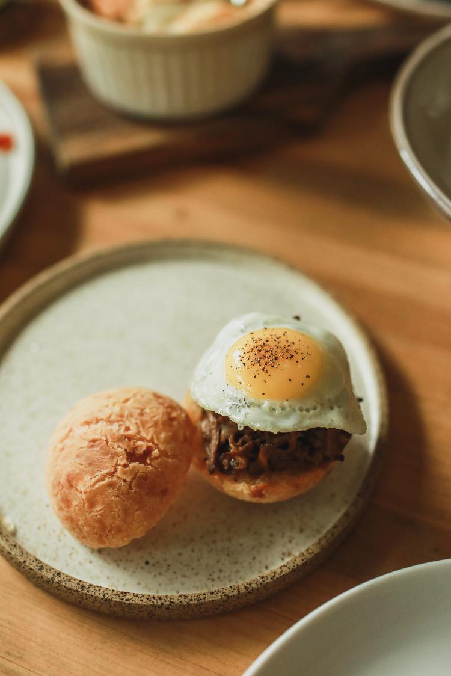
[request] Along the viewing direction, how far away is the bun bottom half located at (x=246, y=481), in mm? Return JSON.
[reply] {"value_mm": 406}
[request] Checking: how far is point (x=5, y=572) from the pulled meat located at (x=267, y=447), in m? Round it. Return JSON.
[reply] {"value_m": 0.12}
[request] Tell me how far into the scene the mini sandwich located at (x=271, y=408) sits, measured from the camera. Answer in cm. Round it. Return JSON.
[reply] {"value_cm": 39}
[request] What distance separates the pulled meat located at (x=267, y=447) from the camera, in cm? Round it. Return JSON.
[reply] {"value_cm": 40}
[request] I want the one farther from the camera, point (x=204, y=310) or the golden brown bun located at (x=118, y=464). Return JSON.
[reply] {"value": "point (x=204, y=310)"}
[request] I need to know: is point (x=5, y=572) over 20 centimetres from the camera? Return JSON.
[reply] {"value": true}
